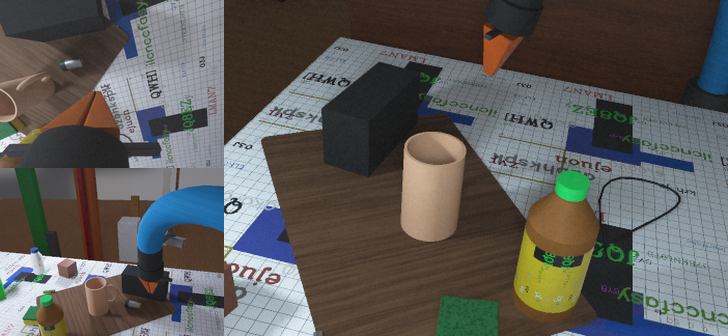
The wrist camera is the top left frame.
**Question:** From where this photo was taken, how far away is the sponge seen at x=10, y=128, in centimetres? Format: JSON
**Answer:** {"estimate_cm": 28.2}

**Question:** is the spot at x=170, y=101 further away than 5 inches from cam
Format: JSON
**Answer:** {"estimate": true}

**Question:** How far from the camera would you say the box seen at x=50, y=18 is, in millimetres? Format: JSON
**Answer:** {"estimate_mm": 144}

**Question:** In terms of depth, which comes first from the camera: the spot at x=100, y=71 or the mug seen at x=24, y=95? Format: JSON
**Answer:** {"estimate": "mug seen at x=24, y=95"}

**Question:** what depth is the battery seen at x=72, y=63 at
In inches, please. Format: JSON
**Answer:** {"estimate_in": 8.7}

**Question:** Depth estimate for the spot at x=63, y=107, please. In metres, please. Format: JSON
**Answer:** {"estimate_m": 0.284}

